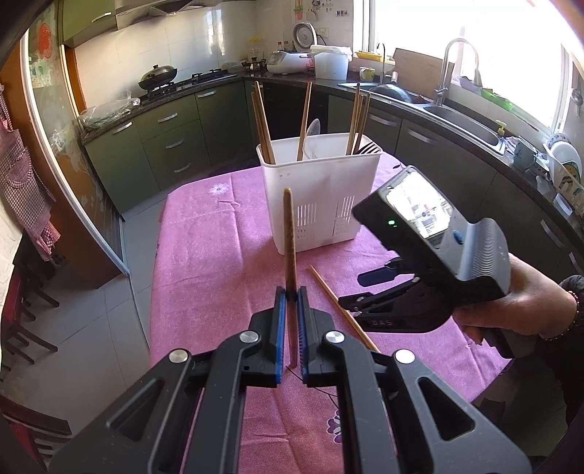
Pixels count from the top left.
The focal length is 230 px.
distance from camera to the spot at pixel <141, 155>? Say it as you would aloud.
one hundred twenty-eight centimetres
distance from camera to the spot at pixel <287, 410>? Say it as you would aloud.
nineteen centimetres
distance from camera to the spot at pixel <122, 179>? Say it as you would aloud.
one hundred twenty-seven centimetres
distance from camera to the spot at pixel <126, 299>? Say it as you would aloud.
one hundred three centimetres
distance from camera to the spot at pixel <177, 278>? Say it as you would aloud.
thirty-one centimetres
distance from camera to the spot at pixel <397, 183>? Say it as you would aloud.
fifteen centimetres
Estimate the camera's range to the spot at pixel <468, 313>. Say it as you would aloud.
eleven centimetres
